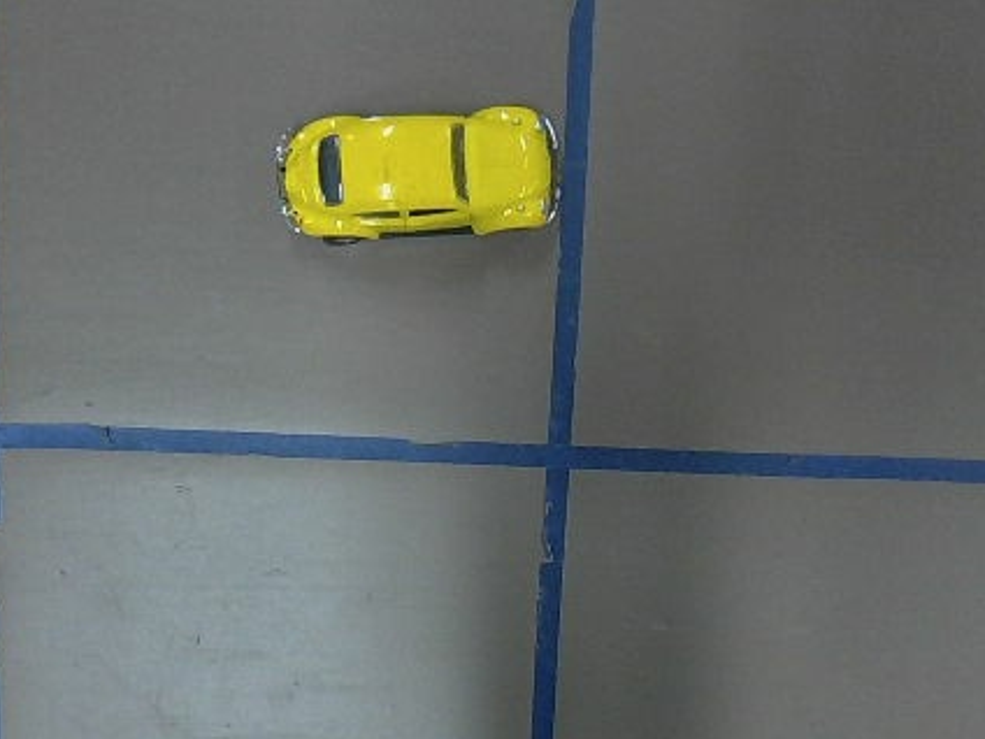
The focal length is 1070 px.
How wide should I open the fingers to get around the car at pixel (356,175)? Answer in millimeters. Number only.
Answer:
44
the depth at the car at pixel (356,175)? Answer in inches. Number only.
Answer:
16.3
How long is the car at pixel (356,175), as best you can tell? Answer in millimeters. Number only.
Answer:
111
